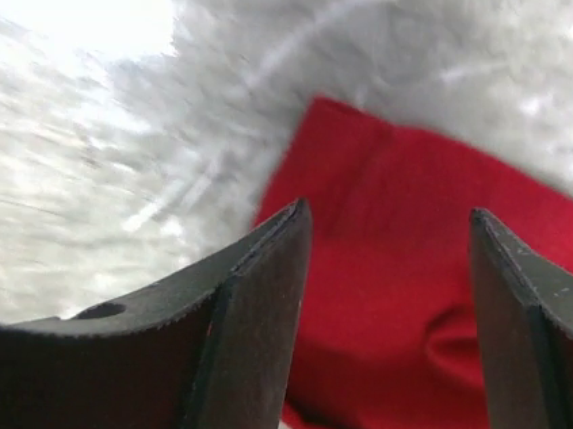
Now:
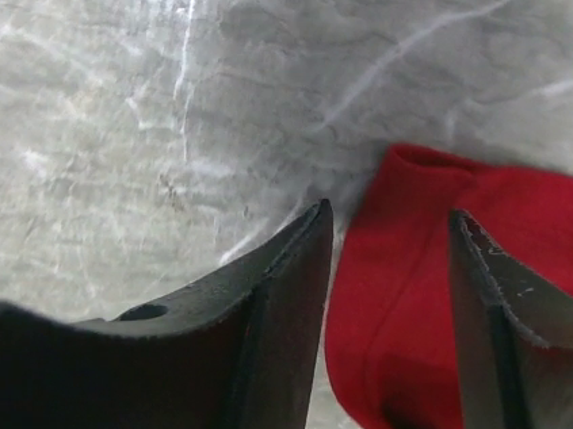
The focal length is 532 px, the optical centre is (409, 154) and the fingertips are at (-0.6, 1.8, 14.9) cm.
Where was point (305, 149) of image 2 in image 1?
[225, 113]
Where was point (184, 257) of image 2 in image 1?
[91, 219]
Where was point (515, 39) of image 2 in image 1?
[417, 25]
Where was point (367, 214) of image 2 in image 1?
[281, 185]
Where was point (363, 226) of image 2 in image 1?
[277, 196]
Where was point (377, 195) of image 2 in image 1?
[291, 166]
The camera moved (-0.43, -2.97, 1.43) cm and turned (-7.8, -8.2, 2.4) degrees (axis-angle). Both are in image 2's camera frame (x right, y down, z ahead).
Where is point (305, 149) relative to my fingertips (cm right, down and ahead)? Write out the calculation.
Same point in image 1: (225, 113)
Lens distortion: small
Without the rotation = (225, 113) rotated by (7.8, 8.2, -2.4) degrees = (301, 48)
Shift in y = 48 - 149 = -101 px
Pixels from centre = 48 - 154 = -106 px
Depth = (focal length * move down - pixels from centre * move ahead) / shift = (532 * (-2.97) - (-106) * 1.43) / (-101) = (-1580.04 - (-151.58)) / (-101) = -1428.46 / (-101) = 14.1 cm
Right of the camera = (x - centre x) * depth / focal length = (305 - 409) * 14.1 / 532 = -2.8 cm
Down from the camera = (y - centre y) * depth / focal length = (149 - 154) * 14.1 / 532 = -0.1 cm
From the fingertips = (right, down, depth) - fingertips = (-2.8, -0.1, 14.1) - (-0.6, 1.8, 14.9) = (-2.2, -1.9, -0.8) cm
Would closing now pinch that exact spot? maybe
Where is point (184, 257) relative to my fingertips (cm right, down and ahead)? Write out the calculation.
Same point in image 1: (91, 219)
Lens distortion: small
Without the rotation = (91, 219) rotated by (7.8, 8.2, -2.4) degrees = (190, 155)
Shift in y = 155 - 257 = -102 px
Pixels from centre = 155 - 154 = 1 px
Depth = (focal length * move down - pixels from centre * move ahead) / shift = (532 * (-2.97) - 1 * 1.43) / (-102) = (-1580.04 - 1.43) / (-102) = -1581.47 / (-102) = 15.5 cm
Right of the camera = (x - centre x) * depth / focal length = (184 - 409) * 15.5 / 532 = -6.6 cm
Down from the camera = (y - centre y) * depth / focal length = (257 - 154) * 15.5 / 532 = 3.0 cm
From the fingertips = (right, down, depth) - fingertips = (-6.6, 3.0, 15.5) - (-0.6, 1.8, 14.9) = (-6.0, 1.2, 0.6) cm
Would closing now pinch that exact spot? no
